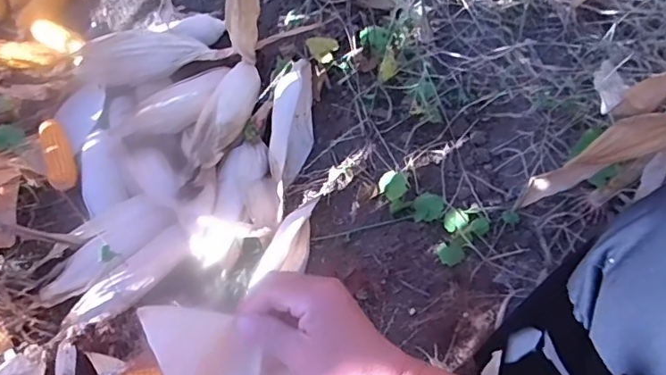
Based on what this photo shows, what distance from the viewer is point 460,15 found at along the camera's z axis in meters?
0.879

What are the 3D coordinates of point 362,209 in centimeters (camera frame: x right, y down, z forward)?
(4.4, 3.4, 78.7)

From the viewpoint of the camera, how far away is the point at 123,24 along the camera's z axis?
101.7cm

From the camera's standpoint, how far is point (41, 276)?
72.5cm

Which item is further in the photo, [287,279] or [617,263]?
[617,263]

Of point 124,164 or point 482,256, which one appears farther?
point 124,164

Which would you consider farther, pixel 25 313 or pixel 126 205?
pixel 126 205

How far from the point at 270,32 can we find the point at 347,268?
45.9 centimetres

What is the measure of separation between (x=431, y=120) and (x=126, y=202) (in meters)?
0.499

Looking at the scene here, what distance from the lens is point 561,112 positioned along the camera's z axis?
78.2cm

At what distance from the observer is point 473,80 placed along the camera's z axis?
2.783ft

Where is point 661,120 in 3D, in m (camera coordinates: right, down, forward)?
(0.289, -0.059, 0.461)

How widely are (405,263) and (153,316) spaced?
472mm

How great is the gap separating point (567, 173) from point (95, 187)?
27.41 inches

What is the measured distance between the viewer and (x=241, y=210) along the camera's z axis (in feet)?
2.547

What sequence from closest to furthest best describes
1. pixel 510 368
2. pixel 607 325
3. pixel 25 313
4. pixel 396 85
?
pixel 607 325
pixel 510 368
pixel 25 313
pixel 396 85

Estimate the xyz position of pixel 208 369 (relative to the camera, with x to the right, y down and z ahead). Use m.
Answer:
(-0.086, 0.126, 0.345)

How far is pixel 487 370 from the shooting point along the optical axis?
0.627m

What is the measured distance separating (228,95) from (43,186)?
33.9 cm

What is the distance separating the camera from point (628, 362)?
35.9cm

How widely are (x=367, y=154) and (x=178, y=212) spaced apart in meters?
0.303

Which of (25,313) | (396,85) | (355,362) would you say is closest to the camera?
(355,362)

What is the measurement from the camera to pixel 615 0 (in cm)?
95.3
